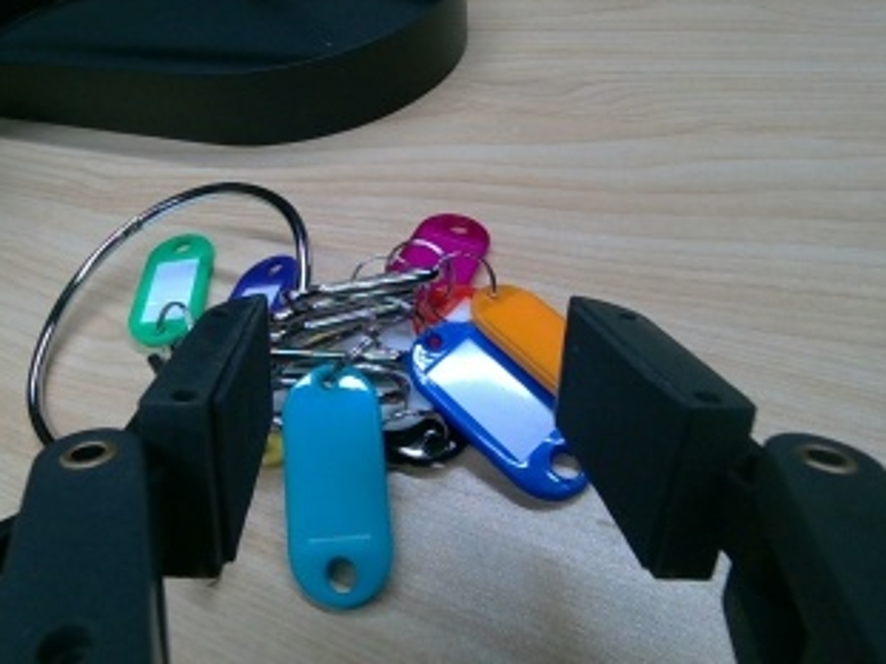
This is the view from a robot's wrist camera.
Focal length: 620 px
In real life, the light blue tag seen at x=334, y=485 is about 48 mm long.
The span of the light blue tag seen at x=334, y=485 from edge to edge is 20 mm.
